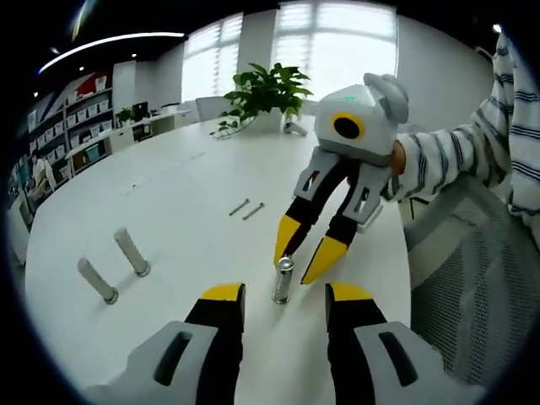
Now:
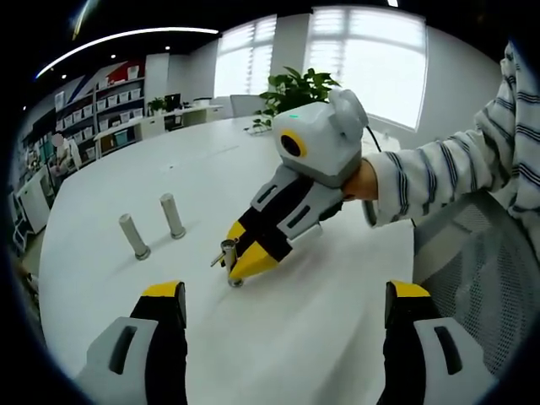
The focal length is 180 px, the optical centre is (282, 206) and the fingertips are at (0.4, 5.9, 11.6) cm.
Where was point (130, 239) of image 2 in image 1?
[93, 284]
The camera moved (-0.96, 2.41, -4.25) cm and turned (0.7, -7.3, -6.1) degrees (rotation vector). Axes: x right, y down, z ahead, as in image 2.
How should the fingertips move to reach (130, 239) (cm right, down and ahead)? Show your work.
In image 1: (93, 284)
Lens distortion: too large to triangulate
Estimated depth ≈ 16.4 cm
Right of the camera ≈ -19.4 cm
Down from the camera ≈ 4.2 cm
From the fingertips = (right, down, depth) − fingertips = (-19.4, 4.2, 16.4) − (0.4, 5.9, 11.6) = (-19.8, -1.7, 4.8) cm
Between the fingers? no
